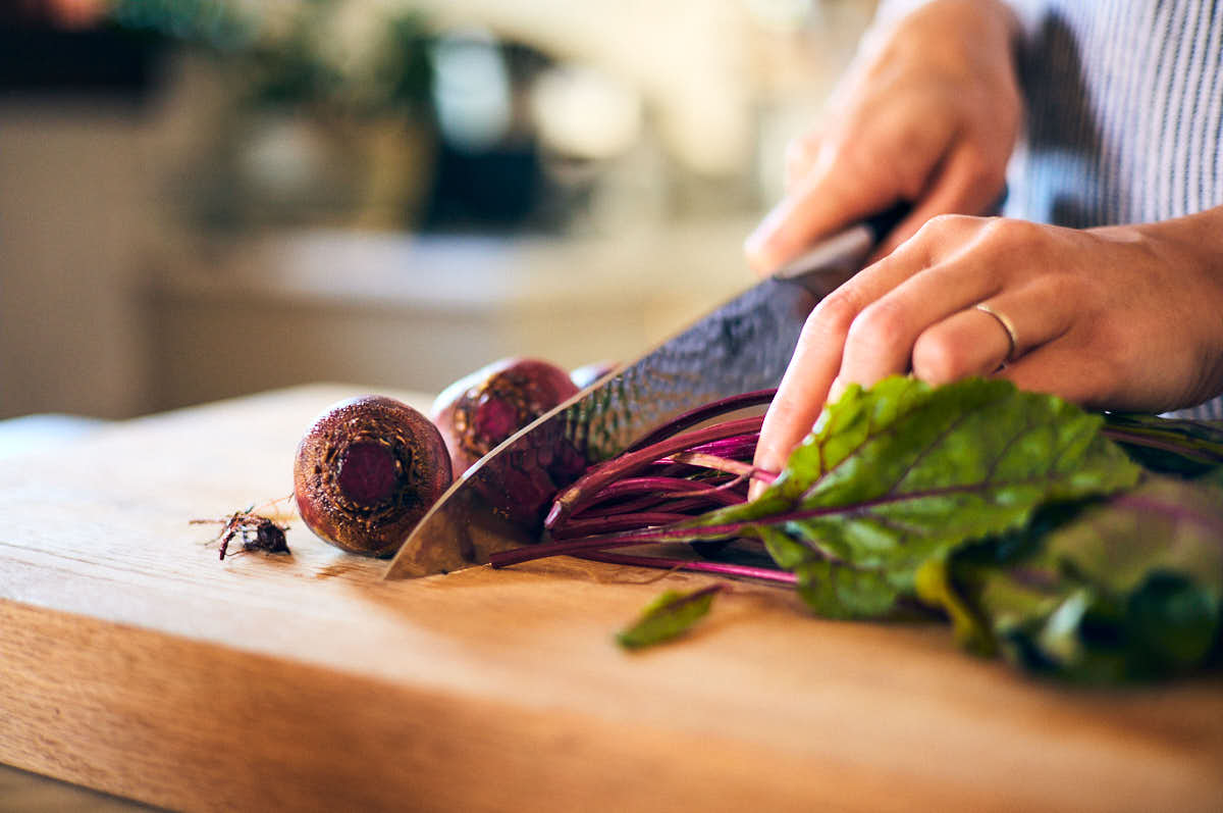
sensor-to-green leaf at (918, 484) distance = 396mm
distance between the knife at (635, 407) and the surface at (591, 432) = 21mm
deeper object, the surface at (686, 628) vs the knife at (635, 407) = the knife at (635, 407)
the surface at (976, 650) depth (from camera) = 377mm
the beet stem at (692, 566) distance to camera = 450mm
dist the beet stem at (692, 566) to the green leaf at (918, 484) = 84mm
